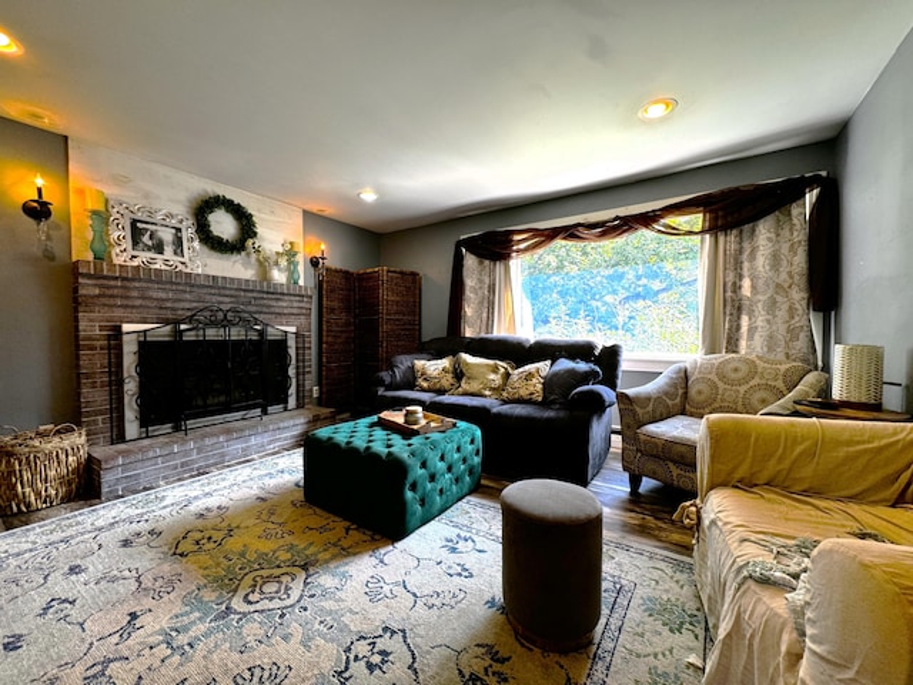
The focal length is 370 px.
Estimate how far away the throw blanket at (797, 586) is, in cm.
95.4
